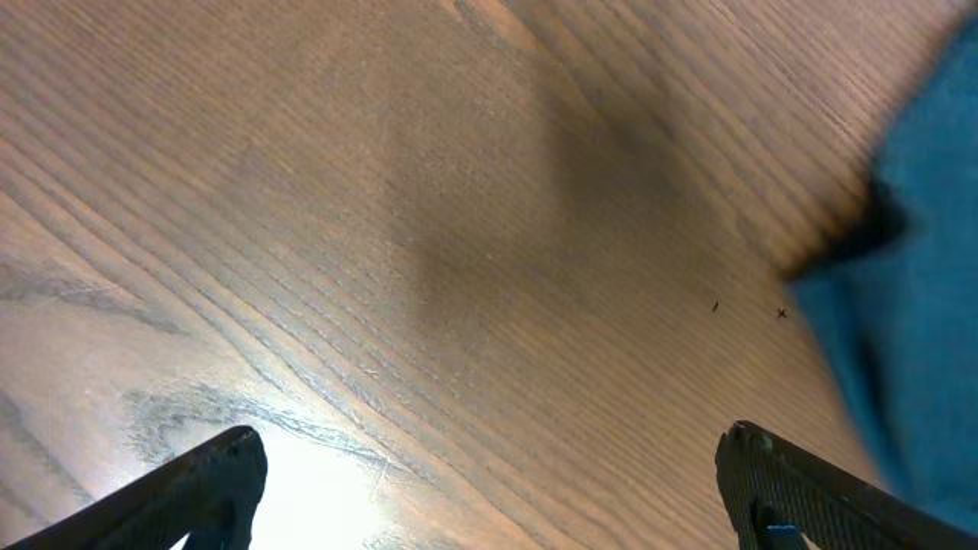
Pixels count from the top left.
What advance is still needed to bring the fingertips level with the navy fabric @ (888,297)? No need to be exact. 0.17 metres
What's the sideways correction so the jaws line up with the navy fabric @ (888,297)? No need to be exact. 0.22 metres to the right
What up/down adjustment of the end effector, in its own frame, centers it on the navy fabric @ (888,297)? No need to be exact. 0.06 metres down
